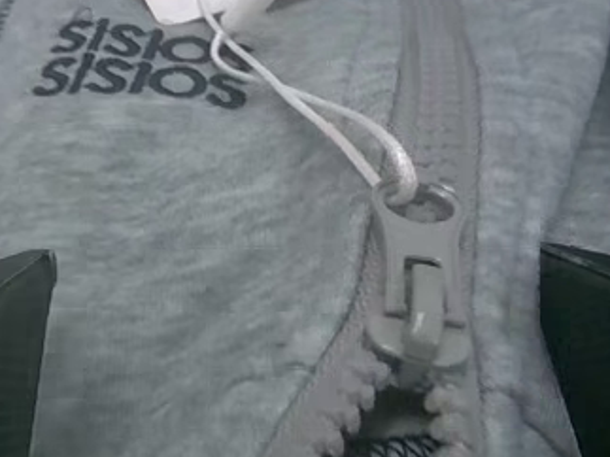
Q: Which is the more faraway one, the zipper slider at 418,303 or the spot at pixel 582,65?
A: The spot at pixel 582,65.
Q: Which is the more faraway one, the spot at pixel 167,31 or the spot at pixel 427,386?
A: The spot at pixel 167,31.
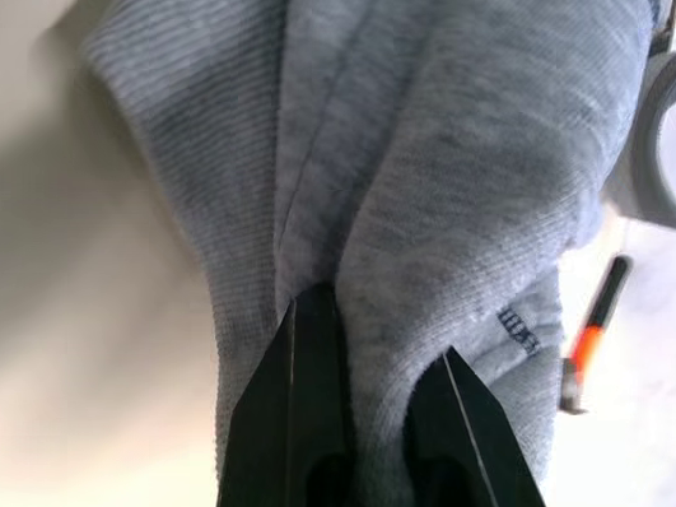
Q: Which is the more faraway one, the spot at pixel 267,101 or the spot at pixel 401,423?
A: The spot at pixel 267,101.
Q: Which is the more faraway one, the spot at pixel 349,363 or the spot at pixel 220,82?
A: The spot at pixel 220,82.
